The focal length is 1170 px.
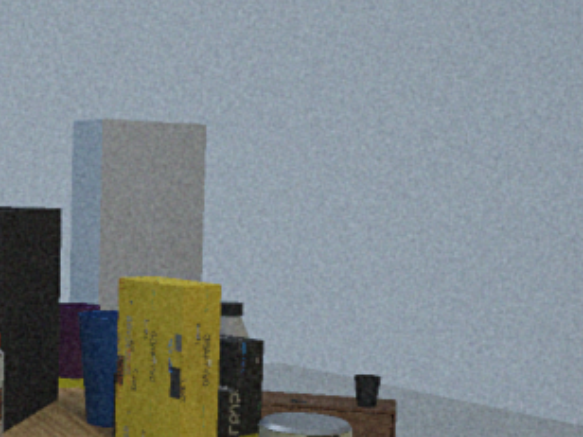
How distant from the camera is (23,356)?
1.178m

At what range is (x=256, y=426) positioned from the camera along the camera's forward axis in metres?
1.185

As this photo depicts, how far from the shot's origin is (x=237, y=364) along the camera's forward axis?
115.9 centimetres

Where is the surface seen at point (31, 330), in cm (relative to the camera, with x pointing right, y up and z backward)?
(-27.1, -11.7, -120.1)

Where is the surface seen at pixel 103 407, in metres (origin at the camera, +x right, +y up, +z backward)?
(-0.189, -0.192, -1.171)

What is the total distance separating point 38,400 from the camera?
123.5 cm

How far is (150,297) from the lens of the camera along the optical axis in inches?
35.35

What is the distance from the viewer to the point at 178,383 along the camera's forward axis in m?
0.874

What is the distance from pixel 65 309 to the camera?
144.6cm

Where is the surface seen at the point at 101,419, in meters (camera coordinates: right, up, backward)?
(-0.191, -0.204, -1.173)

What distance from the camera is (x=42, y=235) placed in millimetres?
1232

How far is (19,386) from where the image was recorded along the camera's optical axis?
116.8cm
